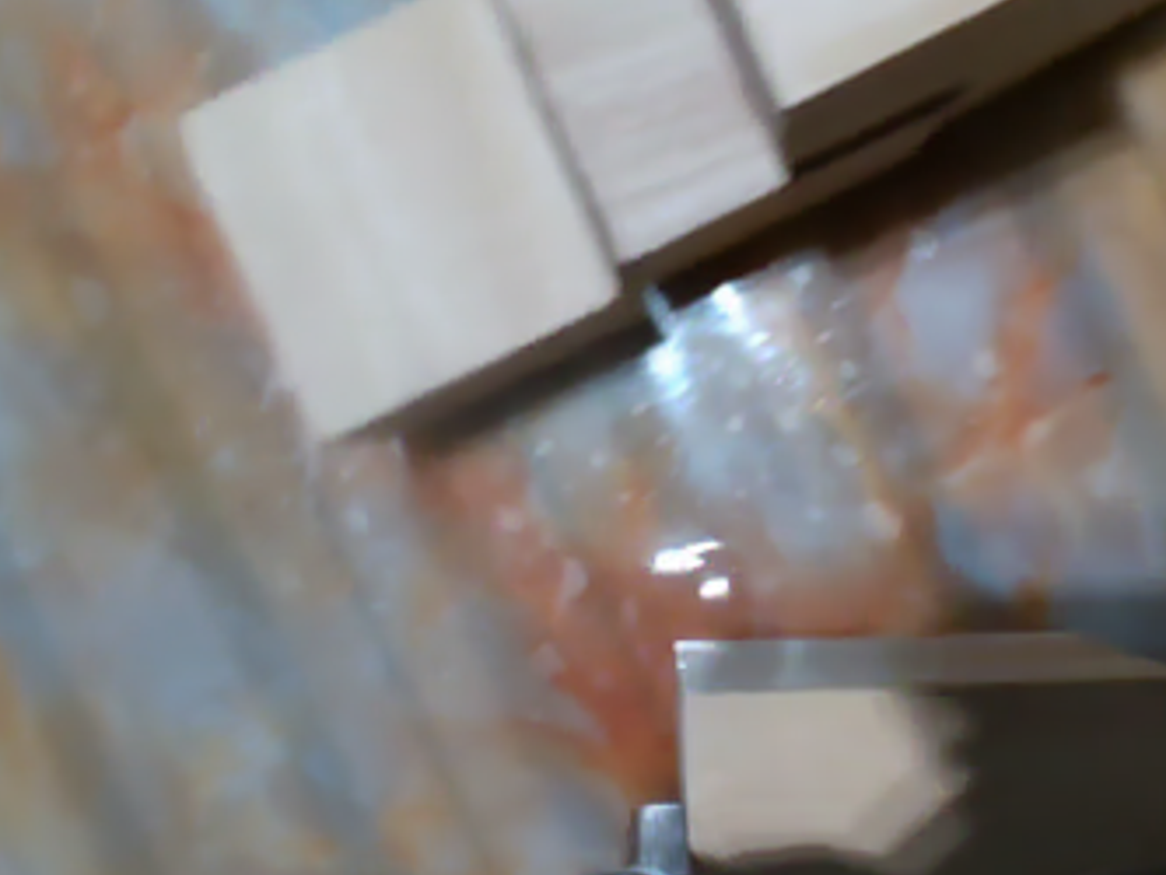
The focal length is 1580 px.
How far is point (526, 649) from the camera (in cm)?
32.8
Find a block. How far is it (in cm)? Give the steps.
Position in the image: (386, 180)
Edges: (326, 51), (479, 389)
Size in the image = sqrt((479 - 326)**2 + (389 - 51)**2) = 371 px
Real size ~ 6.2 cm
Depth = focal length * real size / size in the image = 1580 * 6.2 / 371 = 26.4 cm
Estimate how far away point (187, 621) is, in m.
0.33
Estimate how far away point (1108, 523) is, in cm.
31.7
